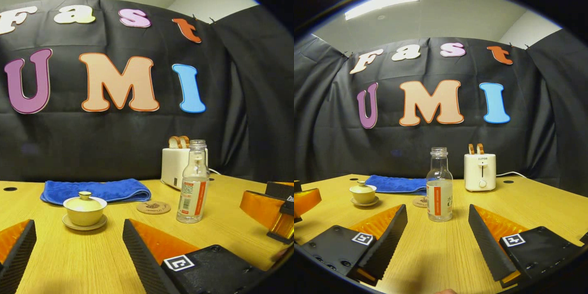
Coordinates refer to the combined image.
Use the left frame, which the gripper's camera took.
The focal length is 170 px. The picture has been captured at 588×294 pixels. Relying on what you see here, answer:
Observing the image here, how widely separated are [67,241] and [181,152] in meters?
0.454

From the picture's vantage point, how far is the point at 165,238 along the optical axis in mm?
113

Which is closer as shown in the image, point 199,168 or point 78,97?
point 199,168

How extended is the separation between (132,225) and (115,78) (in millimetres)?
711

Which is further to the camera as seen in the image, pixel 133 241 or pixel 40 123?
pixel 40 123

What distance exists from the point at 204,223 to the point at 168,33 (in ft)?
3.586

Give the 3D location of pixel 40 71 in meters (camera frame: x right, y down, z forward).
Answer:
(-0.403, -0.367, 0.541)

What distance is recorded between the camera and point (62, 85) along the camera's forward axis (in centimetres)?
61.2

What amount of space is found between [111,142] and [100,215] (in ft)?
1.486

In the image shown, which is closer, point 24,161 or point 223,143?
point 24,161

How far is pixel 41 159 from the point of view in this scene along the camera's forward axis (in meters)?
0.609

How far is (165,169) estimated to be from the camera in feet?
2.314

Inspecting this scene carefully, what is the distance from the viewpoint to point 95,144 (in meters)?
0.685

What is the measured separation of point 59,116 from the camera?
0.617 m

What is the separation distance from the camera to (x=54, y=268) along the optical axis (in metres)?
0.144

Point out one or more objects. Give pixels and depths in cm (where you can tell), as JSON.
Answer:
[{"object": "folded blue towel", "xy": [95, 190]}, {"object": "pale lidded teacup", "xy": [85, 210], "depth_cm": 26.5}, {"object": "round brown coaster", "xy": [153, 207], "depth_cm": 41.0}, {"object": "clear uncapped water bottle", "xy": [193, 184]}]

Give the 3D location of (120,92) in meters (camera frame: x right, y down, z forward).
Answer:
(-0.103, -0.266, 0.703)

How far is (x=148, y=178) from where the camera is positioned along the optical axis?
0.788 meters
